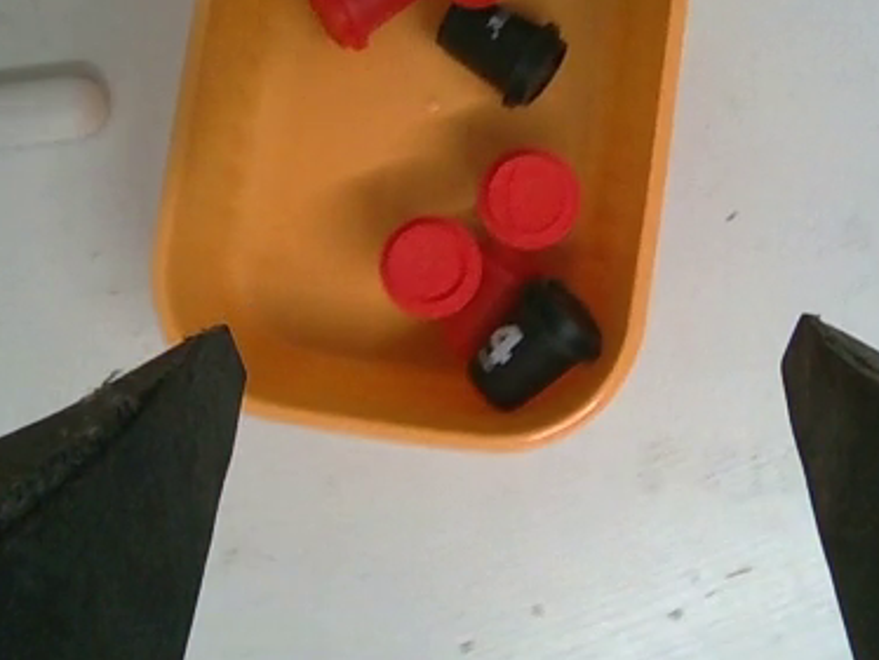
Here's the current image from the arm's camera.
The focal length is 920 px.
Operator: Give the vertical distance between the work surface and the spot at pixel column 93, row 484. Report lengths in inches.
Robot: 10.7 inches
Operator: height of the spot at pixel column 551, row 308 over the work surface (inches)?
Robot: 2.2 inches
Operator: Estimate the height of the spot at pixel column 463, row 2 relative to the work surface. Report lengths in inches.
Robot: 1.3 inches
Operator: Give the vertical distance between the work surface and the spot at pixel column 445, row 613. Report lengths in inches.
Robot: 0.0 inches
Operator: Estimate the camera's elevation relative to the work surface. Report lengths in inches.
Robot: 14.6 inches
